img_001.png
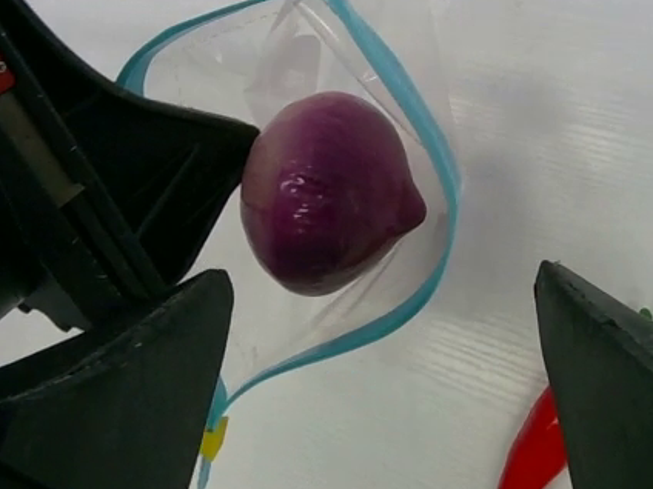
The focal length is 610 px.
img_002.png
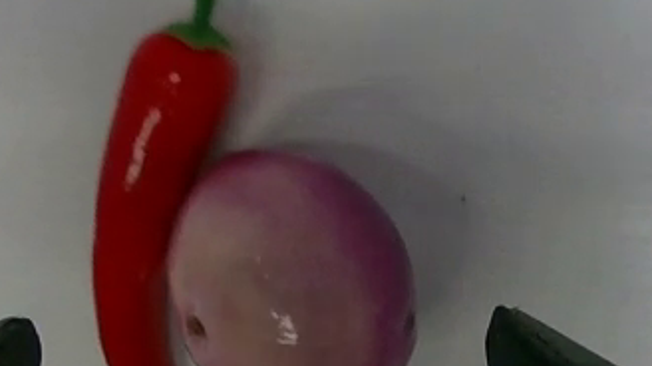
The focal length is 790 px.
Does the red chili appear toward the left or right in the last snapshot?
left
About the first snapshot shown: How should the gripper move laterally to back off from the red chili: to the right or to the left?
left
